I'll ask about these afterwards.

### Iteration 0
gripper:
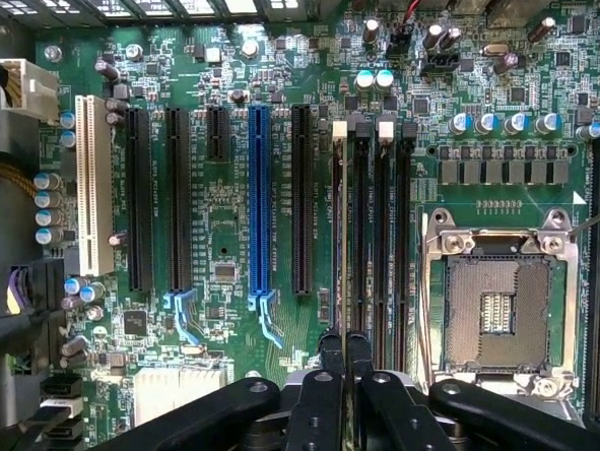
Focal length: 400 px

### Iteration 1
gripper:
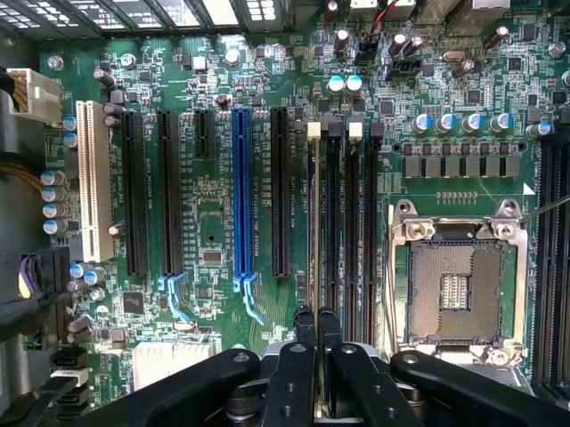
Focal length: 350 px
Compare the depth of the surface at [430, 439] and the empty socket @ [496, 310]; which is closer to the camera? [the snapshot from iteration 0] The surface at [430, 439].
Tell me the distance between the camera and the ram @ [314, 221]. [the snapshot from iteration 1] Approx. 18.9 cm.
